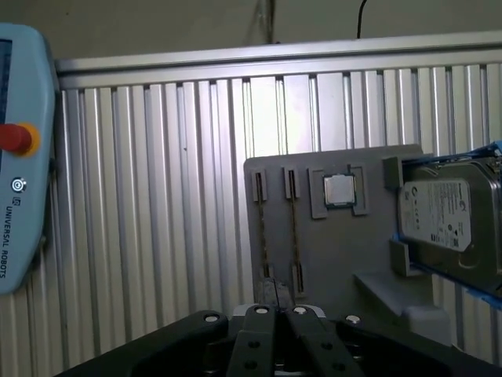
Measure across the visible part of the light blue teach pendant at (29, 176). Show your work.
True size ≈ 26.0 cm
Endpoints: (29, 27), (29, 266)
Size in the image = 266 - 27 = 239 px
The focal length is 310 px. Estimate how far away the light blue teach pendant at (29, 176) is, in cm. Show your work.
Distance = focal length * true size / size in the image = 310 * 26.0 / 239 = 33.7 cm
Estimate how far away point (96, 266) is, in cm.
36.9
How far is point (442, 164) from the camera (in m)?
0.263
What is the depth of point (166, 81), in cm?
36.6
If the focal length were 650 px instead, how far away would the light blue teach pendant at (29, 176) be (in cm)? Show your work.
Distance = focal length * true size / size in the image = 650 * 26.0 / 239 = 70.7 cm
